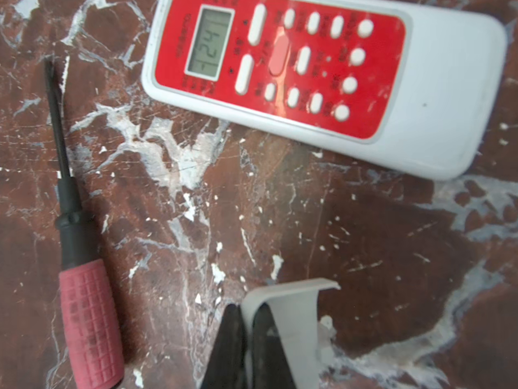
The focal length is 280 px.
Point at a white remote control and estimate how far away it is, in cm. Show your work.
Pixel: (370, 78)
Edge pixels: (152, 23), (492, 105)
Size in pixels = sqrt((492 - 152)**2 + (105 - 23)**2) = 350 px
True size ~ 13.3 cm
Distance from the camera = focal length * true size / size in pixels = 280 * 13.3 / 350 = 10.6 cm
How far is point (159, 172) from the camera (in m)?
0.141
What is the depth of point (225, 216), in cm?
13.1
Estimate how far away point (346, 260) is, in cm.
11.6
